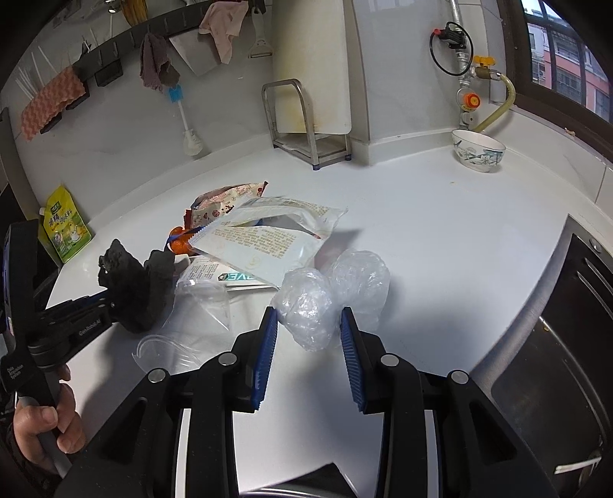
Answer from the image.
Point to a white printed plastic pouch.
(268, 238)
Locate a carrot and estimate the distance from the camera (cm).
No carrot in view, so I can't say.
